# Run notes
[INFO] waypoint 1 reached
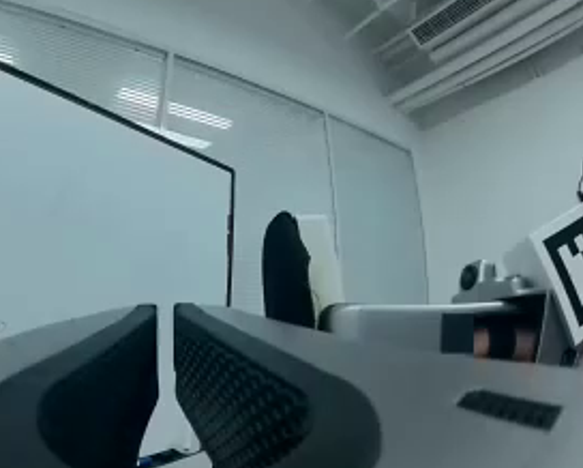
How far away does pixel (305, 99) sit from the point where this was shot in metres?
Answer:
1.92
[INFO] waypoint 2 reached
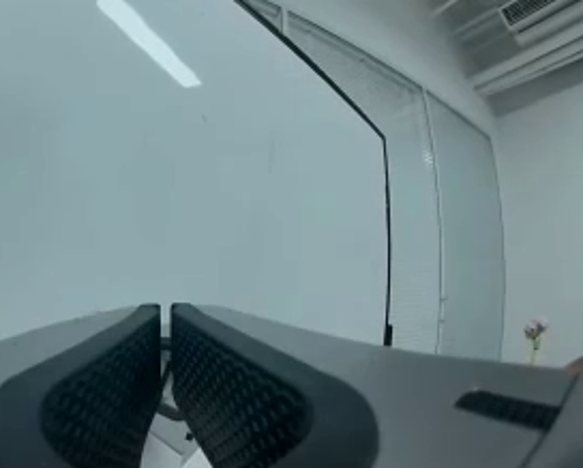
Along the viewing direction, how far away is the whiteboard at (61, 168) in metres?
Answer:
0.24
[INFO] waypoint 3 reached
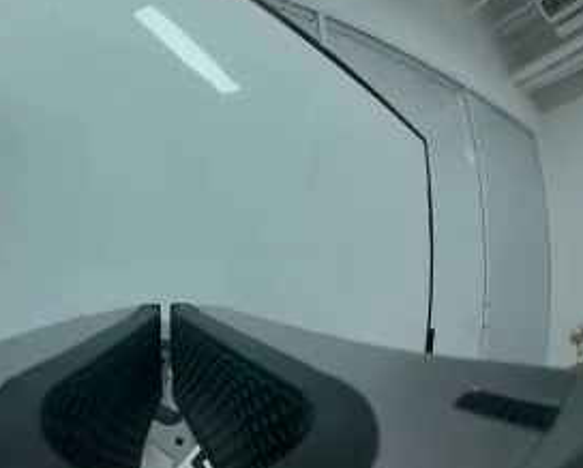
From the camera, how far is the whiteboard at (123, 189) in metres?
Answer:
0.30
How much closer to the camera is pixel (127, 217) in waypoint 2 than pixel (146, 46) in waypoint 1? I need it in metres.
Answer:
0.92
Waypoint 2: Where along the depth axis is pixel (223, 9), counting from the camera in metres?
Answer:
0.43
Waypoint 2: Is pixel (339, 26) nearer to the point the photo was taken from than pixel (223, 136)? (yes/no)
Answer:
No.
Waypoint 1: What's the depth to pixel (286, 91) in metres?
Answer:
1.80
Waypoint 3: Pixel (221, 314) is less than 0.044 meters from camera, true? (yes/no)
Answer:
No.
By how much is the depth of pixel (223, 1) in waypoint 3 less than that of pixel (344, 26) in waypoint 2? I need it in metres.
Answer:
1.07
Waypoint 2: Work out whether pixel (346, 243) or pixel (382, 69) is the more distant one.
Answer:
pixel (382, 69)
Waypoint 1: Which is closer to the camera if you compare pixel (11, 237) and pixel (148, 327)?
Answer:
pixel (148, 327)
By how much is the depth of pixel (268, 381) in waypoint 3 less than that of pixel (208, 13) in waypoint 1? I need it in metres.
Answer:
1.41
